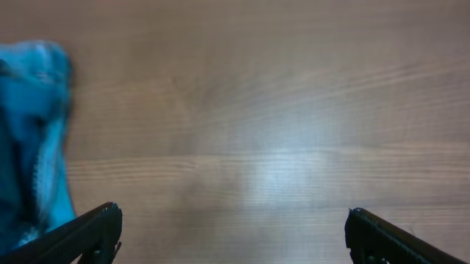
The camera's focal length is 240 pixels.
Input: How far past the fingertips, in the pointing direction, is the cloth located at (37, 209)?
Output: Approximately 152 millimeters.
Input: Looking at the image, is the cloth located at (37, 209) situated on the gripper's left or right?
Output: Going by the photo, left.
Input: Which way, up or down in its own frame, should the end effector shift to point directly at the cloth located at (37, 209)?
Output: Go down.
